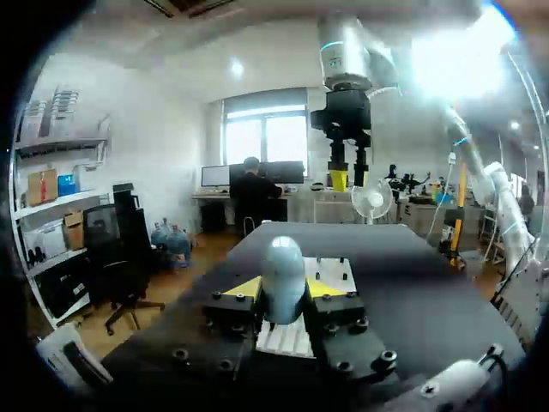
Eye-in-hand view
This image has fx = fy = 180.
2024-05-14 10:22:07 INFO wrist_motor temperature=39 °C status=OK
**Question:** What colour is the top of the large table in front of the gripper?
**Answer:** Dark grey

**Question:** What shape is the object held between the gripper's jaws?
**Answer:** Rounded, like an egg

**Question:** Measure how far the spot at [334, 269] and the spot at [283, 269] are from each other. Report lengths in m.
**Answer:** About 0.34 m, straight-line.

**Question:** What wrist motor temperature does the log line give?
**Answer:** The log line gives a wrist motor temperature of 39 °C.

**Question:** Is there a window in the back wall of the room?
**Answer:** Yes, there is a bright window in the back wall.

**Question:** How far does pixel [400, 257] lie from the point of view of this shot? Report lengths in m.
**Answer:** 0.43 m, roughly.

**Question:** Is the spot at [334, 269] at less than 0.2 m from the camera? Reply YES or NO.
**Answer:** NO

